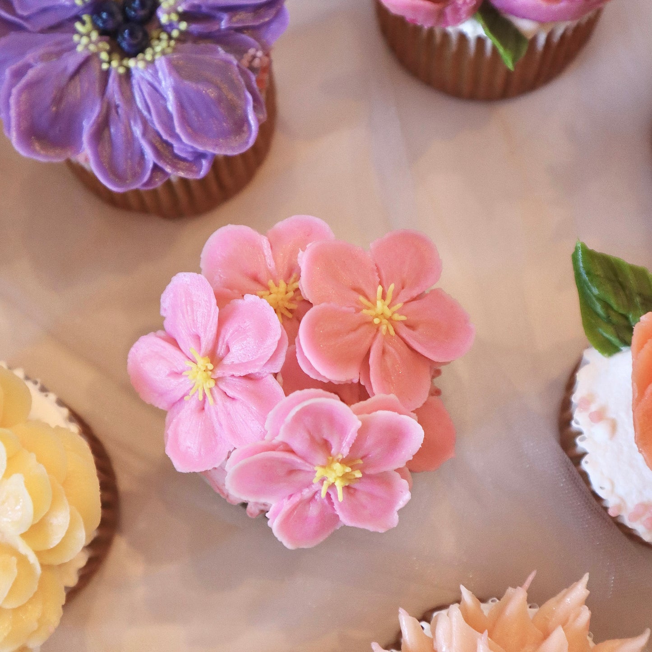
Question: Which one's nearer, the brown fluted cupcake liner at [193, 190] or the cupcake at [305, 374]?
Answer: The cupcake is nearer.

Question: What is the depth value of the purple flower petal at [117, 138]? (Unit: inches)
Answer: The depth is 11.8 in.

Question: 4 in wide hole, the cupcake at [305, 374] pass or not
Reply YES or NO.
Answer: YES

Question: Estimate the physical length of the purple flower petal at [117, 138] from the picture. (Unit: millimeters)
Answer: Roughly 37 mm.

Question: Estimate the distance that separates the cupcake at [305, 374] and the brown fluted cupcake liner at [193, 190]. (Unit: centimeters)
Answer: My estimate is 8.5 cm.

